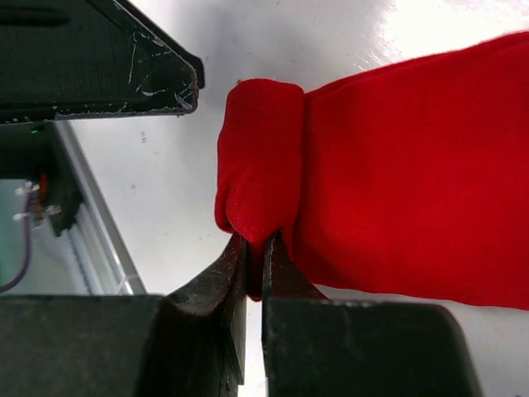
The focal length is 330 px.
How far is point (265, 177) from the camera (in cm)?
12.7
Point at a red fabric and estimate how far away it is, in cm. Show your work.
Position in the image: (388, 173)
Edges: (372, 71), (372, 292)
Size in pixels = 292 - 71 = 221 px
Real size ≈ 8.5 cm
Depth = focal length * real size / size in pixels = 330 * 8.5 / 221 = 12.7 cm
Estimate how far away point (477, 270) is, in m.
0.10
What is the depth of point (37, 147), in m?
0.34
